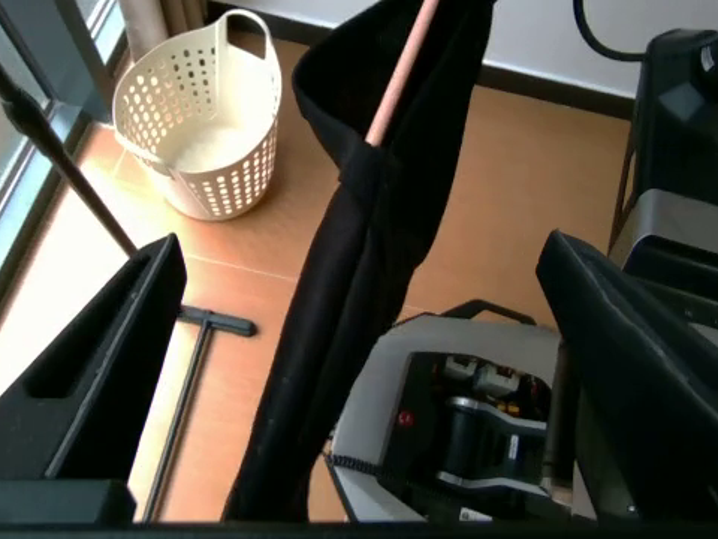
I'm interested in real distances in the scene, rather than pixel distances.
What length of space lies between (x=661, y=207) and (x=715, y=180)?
6.7 centimetres

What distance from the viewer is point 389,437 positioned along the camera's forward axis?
1.031 meters

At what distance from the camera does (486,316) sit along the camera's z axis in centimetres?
127.5

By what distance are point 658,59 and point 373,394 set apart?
2.548 ft

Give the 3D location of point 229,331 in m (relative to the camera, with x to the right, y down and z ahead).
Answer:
(-0.321, 0.154, 1.182)

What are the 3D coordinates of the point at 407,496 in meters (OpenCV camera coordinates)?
(0.100, 0.476, 1.018)

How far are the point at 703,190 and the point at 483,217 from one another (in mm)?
943

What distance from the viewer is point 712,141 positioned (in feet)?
1.563

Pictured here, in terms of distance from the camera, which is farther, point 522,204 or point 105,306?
point 522,204

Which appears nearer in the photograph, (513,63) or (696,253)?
(696,253)

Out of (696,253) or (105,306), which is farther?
(696,253)

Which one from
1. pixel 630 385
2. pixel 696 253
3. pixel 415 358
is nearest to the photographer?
pixel 630 385

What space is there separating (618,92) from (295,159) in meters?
0.988

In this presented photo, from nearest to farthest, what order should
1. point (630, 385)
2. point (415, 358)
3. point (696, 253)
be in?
point (630, 385) < point (696, 253) < point (415, 358)

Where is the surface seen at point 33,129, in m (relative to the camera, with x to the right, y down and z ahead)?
(-0.339, -0.146, 0.481)

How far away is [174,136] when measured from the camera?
125.9cm

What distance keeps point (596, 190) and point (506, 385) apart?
2.318ft

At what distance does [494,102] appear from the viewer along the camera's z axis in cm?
154.5

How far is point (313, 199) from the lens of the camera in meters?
1.348

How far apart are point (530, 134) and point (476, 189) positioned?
277mm

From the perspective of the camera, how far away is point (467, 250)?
53.47 inches

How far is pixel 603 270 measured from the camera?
0.173m

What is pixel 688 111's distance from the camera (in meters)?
0.487
